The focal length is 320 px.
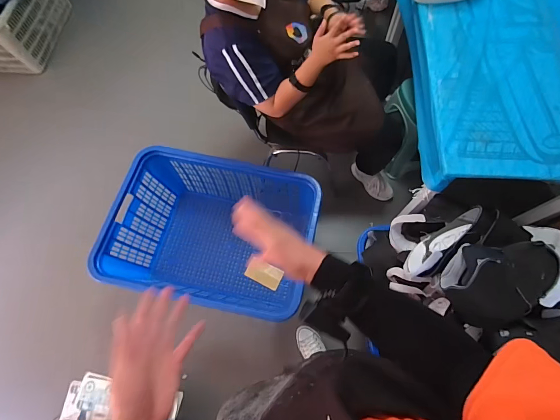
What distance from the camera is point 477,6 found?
3.670 ft

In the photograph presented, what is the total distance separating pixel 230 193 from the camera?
163.5cm

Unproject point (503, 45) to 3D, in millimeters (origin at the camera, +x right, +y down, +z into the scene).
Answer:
(821, -603, 1058)

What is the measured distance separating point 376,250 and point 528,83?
780mm

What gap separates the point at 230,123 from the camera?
2.325 m

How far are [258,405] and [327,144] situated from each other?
913 mm

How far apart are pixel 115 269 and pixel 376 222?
1304 millimetres

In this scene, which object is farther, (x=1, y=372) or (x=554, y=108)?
(x=1, y=372)

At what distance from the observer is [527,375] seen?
26.0 centimetres

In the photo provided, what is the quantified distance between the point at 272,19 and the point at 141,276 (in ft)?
3.921

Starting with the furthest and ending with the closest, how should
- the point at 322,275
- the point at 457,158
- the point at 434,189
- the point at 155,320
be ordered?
the point at 434,189, the point at 457,158, the point at 155,320, the point at 322,275

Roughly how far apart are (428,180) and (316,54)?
56.5cm

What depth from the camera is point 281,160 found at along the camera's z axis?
54.73 inches

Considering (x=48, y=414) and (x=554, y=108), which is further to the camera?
(x=48, y=414)

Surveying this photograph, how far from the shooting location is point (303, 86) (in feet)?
3.283

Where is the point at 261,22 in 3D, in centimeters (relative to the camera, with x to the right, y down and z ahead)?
(-5.9, -59.7, 97.1)

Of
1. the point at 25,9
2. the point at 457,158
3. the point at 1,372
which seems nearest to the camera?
the point at 457,158

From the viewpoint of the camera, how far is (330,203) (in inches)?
72.81

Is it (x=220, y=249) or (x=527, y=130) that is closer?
(x=527, y=130)

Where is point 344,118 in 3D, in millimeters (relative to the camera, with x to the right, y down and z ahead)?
(251, -357, 1177)

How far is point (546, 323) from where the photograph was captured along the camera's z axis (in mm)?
649

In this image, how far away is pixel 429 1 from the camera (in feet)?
3.615

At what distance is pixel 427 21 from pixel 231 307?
1324 millimetres
